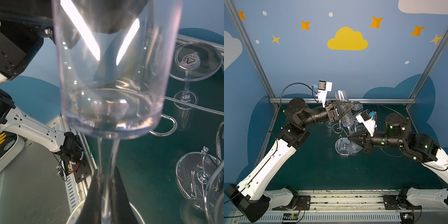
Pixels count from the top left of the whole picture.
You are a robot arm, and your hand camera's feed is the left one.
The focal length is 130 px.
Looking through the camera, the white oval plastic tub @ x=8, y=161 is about 67.7 cm away.
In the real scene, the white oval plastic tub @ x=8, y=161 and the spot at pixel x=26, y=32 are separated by 79.1 cm, point to point.
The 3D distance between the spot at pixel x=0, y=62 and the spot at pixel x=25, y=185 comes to 63.1 cm.
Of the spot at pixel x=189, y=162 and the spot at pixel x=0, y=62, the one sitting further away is the spot at pixel x=189, y=162.
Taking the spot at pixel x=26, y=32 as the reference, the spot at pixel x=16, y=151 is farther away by 54.0 cm.
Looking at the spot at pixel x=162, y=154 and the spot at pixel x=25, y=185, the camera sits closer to the spot at pixel x=162, y=154.
